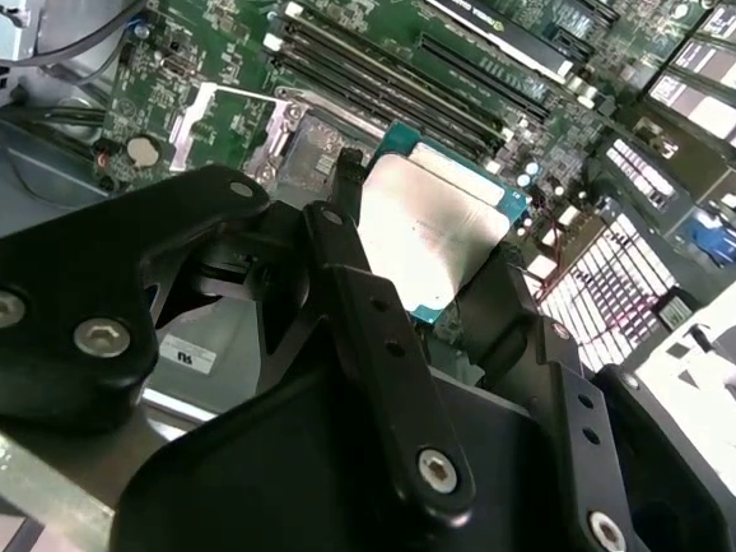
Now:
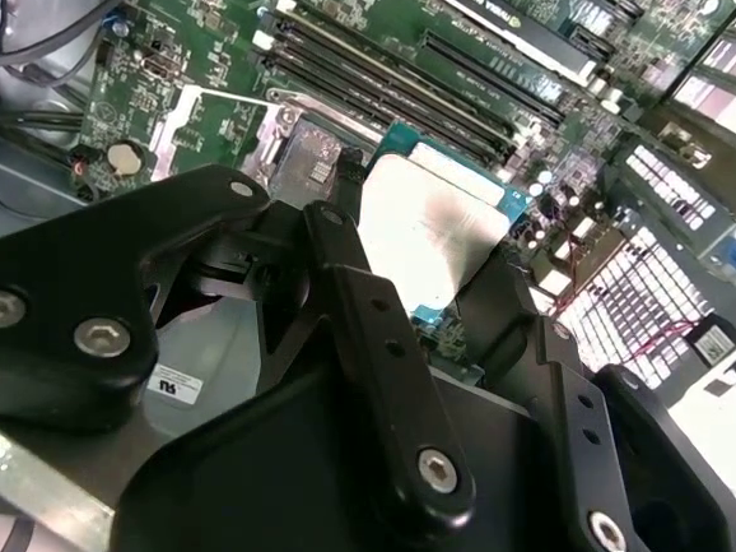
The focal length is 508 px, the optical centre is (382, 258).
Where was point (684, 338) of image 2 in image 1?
[651, 310]
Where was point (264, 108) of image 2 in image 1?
[272, 105]
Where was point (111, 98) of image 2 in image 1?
[132, 95]
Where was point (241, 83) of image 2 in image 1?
[251, 81]
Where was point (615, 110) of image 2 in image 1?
[590, 105]
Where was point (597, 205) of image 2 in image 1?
[581, 195]
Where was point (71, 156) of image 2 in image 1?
[94, 149]
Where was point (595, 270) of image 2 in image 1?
[578, 255]
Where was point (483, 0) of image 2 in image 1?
[470, 7]
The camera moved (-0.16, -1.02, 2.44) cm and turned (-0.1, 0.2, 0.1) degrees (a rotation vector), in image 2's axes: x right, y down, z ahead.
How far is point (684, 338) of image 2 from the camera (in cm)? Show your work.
Same point in image 1: (651, 310)
Lens distortion: small
Corrected for the turn = (651, 310) rotated by (0.1, -0.2, -0.1) degrees = (649, 309)
Disparity in x = 649 - 684 = -35 px
Pixels from centre = 649 - 382 = 267 px
Depth = (focal length * move right - pixels from centre * move ahead) / disparity = (508 * (-0.16) - 267 * 2.44) / (-35) = (-81.28 - 651.48) / (-35) = -732.76 / (-35) = 20.9 cm
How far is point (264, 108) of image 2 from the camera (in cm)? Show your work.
Same point in image 1: (272, 105)
Lens distortion: small
Corrected for the turn = (272, 105) rotated by (0.1, -0.2, -0.1) degrees = (270, 104)
Disparity in x = 270 - 264 = 6 px, too small to triangulate
Depth by eye ~ 29.1 cm
